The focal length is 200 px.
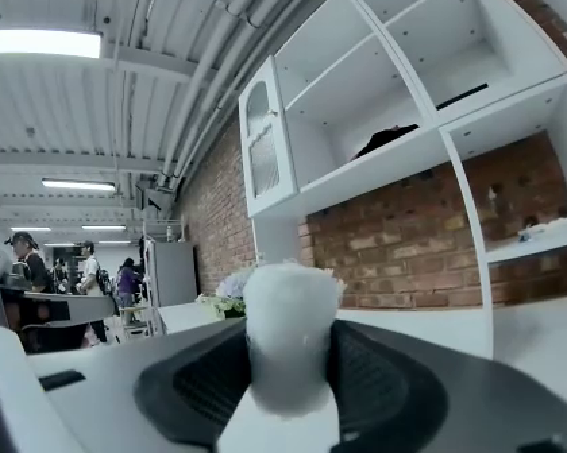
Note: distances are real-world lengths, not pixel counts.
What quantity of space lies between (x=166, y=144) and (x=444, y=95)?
2.940m

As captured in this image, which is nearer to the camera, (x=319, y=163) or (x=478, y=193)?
(x=478, y=193)

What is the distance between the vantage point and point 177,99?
176.4 cm

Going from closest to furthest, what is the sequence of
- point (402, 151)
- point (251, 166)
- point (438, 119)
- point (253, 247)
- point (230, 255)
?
point (438, 119) < point (402, 151) < point (251, 166) < point (253, 247) < point (230, 255)

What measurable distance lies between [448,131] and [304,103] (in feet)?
1.557

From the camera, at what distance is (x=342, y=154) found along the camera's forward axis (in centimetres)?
74.4

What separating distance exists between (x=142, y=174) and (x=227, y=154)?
210.5 centimetres

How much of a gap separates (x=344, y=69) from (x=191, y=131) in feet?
6.017

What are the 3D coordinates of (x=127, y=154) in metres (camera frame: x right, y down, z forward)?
(-2.198, -0.995, 2.376)

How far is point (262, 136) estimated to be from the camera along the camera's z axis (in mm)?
742

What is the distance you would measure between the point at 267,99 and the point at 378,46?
0.445 meters

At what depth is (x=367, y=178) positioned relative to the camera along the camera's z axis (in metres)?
0.543

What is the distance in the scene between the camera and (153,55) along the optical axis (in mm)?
1193

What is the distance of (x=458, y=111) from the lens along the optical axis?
0.264m

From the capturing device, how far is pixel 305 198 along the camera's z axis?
0.659 meters

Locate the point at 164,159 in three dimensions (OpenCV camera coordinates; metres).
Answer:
(-1.794, -0.988, 2.723)

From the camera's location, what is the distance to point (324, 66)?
75.0cm

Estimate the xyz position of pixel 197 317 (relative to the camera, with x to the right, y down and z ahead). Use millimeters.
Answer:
(-613, 652, 1336)

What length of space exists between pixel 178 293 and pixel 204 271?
415 mm

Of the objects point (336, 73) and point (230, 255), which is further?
point (230, 255)

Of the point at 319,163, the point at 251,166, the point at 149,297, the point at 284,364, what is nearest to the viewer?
the point at 284,364

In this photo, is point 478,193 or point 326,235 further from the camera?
point 326,235

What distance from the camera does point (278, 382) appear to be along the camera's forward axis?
0.301 feet
